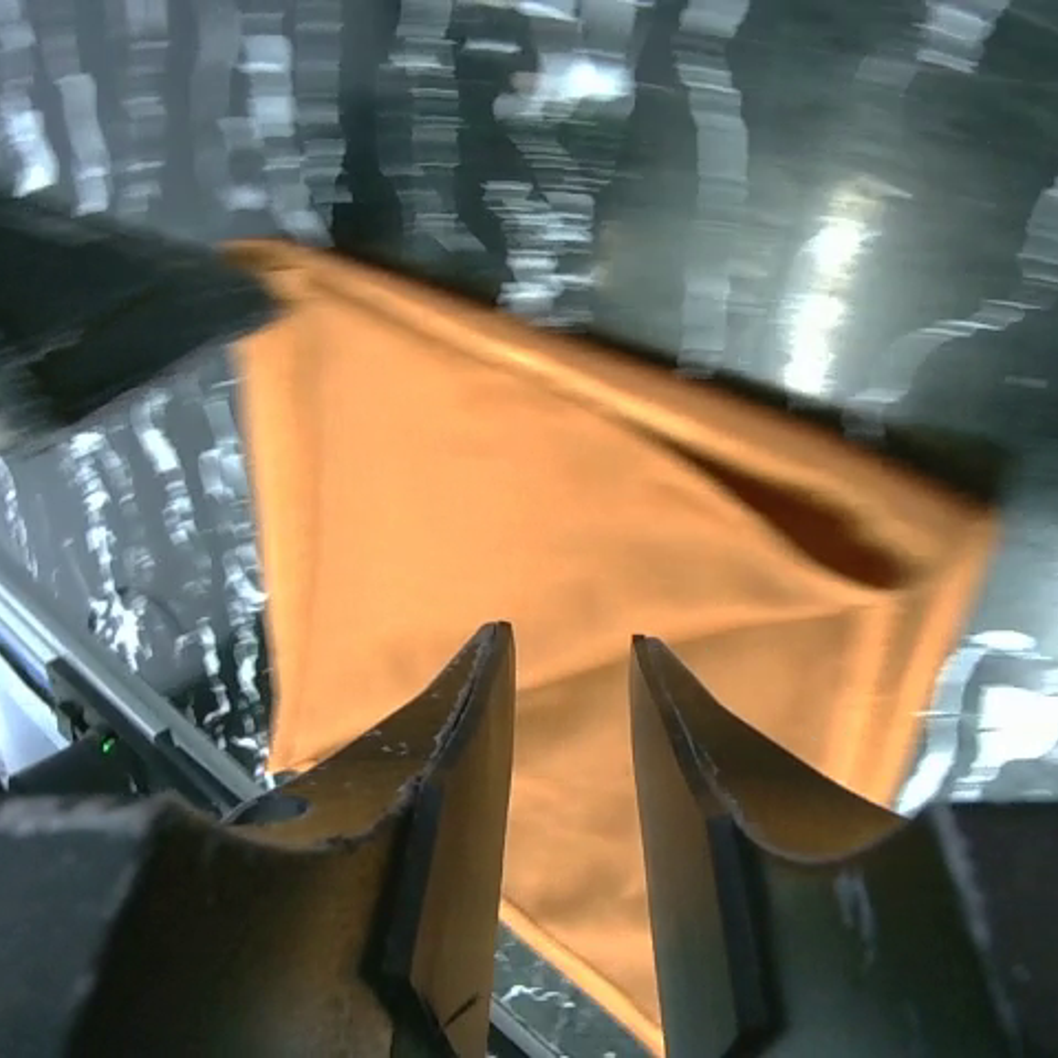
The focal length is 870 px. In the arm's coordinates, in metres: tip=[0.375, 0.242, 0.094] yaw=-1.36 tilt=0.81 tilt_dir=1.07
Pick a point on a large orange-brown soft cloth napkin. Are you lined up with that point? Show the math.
Large orange-brown soft cloth napkin: pixel (463, 468)
Where the gripper would land if lowered vertically: (761, 527)
Error right in the picture ≈ -0.102 m
Error up in the picture ≈ -0.006 m (measured in the arm's xy plane; from this camera angle, the point appears above the landing spot)
Picture right, in the arm's axes = (cos(yaw), sin(yaw)) = (cos(-1.36), sin(-1.36)) = (0.209, -0.978)
Picture up, in the arm's axes = (-sin(yaw), cos(yaw)) = (0.978, 0.209)
Move = error right × picture right + error up × picture up = -0.102 × (0.209, -0.978) + (-0.006) × (0.978, 0.209) = (-0.027, 0.099) m
New position = tip + move = (0.375, 0.242) + (-0.027, 0.099) = (0.348, 0.341) m
Length of the move = √((-0.027)² + 0.099²) = 0.103 m
Lined up (within 0.02 m)? 0.103 ≥ 0.02, so no
